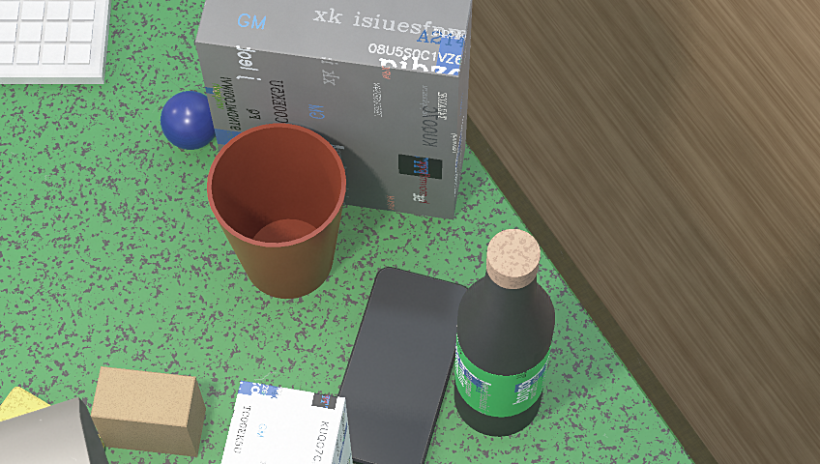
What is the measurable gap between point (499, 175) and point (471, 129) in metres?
0.08

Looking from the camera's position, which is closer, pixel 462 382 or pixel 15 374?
pixel 462 382

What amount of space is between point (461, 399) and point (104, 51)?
38.9cm

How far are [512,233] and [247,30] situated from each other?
0.23m

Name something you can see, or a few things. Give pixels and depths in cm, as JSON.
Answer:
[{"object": "ball", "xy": [188, 120], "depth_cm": 124.0}, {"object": "cup", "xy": [279, 206], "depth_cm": 123.1}]

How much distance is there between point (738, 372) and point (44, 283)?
951mm

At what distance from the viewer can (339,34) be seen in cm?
108.2

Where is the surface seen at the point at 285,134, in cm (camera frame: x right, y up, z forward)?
(-8.3, 6.5, 115.9)

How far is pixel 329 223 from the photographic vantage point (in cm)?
112.1

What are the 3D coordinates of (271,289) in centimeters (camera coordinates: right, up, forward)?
(-9.6, -4.0, 120.7)

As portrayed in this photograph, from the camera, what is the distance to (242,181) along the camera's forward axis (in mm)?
1184

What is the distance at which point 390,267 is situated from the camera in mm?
1226

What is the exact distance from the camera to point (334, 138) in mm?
1166

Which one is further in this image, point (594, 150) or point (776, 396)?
point (594, 150)

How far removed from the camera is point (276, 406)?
101.3cm

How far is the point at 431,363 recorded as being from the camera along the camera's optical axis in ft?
3.91

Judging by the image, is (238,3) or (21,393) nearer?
(238,3)

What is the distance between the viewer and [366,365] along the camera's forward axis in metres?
1.19
